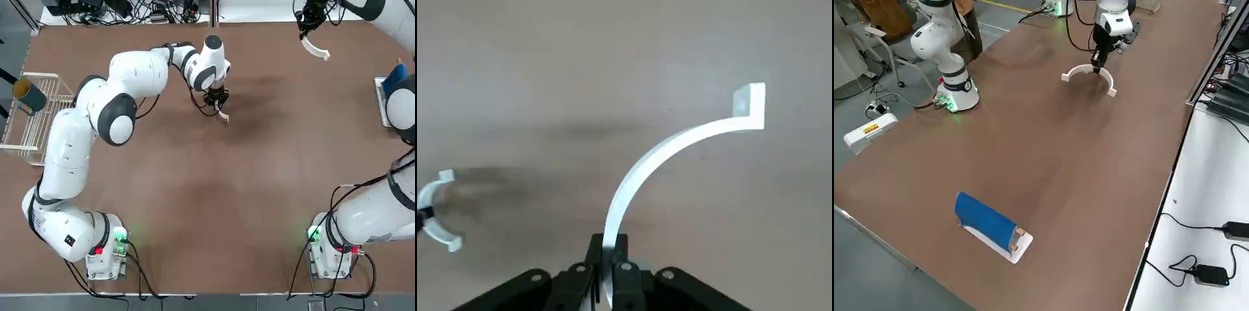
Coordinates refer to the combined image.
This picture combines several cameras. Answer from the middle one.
the small clamp at (439, 233) depth (meters): 0.469
pixel (704, 178)/pixel (518, 277) closer to camera: pixel (518, 277)
measured depth of pixel (513, 41) (meters): 0.430
pixel (448, 165) range from camera (meters): 0.478
pixel (513, 41)–the small clamp at (439, 233) distance (meters): 0.379
